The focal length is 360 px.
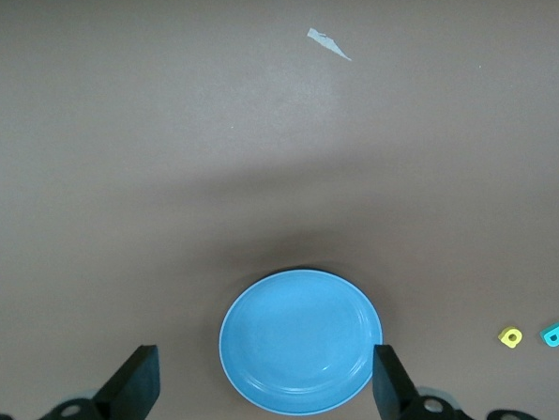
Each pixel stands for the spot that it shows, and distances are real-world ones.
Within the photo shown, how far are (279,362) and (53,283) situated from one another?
0.291 meters

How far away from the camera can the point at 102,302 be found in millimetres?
445

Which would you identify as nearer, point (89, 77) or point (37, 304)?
point (89, 77)

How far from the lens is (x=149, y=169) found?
414 millimetres

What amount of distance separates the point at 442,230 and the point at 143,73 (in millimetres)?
385

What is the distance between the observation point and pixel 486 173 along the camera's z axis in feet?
1.383

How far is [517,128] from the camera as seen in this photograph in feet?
1.351

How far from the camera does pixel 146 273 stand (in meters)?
0.439

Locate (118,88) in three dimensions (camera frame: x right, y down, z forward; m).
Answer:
(-0.173, -0.130, 0.396)

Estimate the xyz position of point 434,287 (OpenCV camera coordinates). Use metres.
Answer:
(0.196, 0.098, 0.449)

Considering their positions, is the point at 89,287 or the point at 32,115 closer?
the point at 32,115

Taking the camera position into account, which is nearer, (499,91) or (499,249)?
(499,91)

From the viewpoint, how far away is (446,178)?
0.422 metres

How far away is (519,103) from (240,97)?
1.039 feet

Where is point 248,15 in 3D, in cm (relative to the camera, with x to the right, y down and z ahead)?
(-3.3, -20.4, 38.4)

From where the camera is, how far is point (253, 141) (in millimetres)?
410

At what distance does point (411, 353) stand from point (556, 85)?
366mm

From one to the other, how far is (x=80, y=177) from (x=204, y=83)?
0.176 metres

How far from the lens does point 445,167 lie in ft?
1.377

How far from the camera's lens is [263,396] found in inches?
17.98

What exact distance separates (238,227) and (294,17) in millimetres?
238
